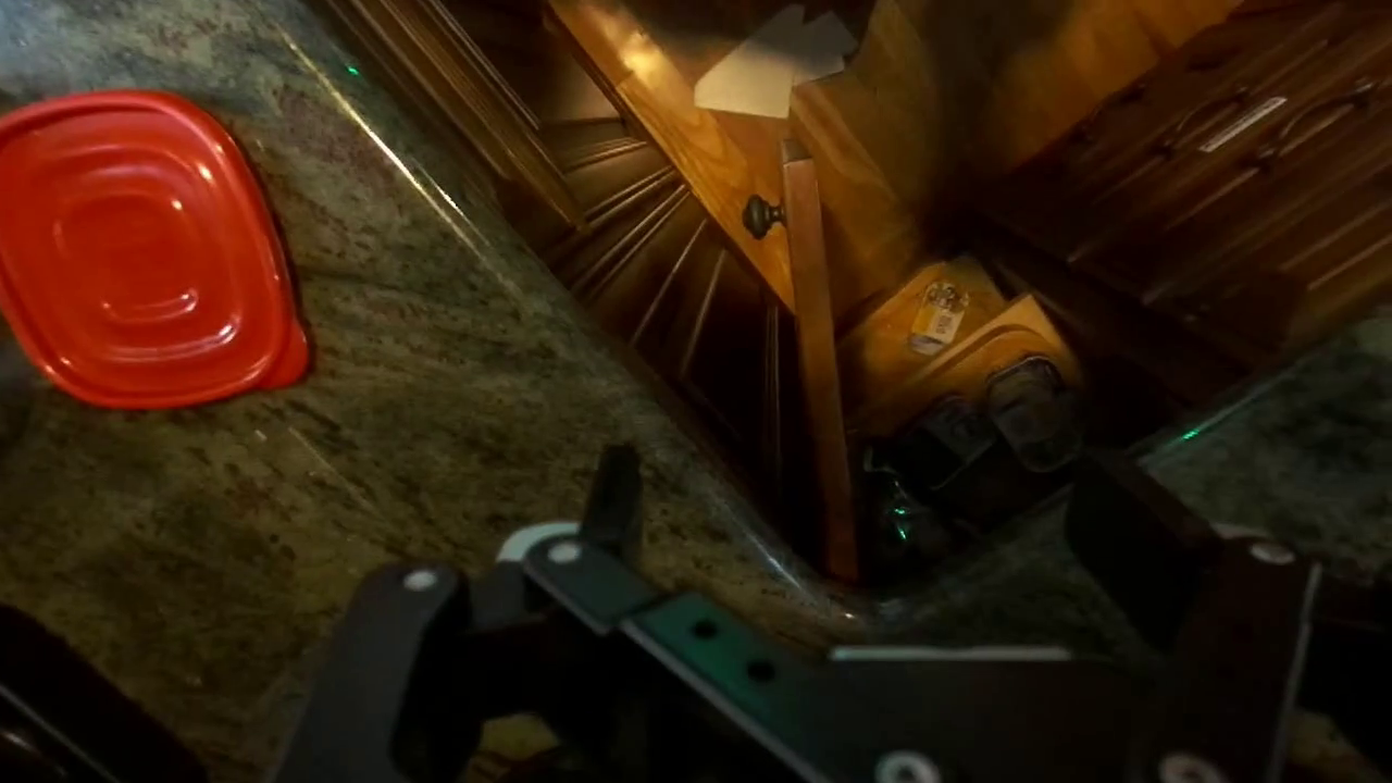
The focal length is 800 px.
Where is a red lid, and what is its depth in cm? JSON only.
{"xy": [141, 250], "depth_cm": 39.5}
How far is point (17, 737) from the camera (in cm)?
47.7
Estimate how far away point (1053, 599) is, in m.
0.439
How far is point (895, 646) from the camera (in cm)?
46.0
